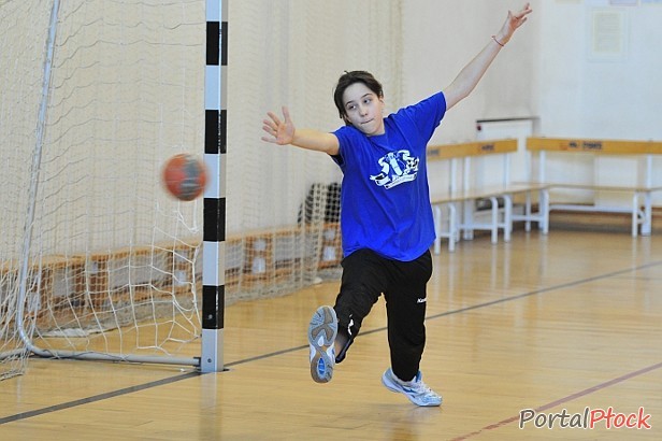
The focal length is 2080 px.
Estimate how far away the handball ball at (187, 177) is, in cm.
879.4
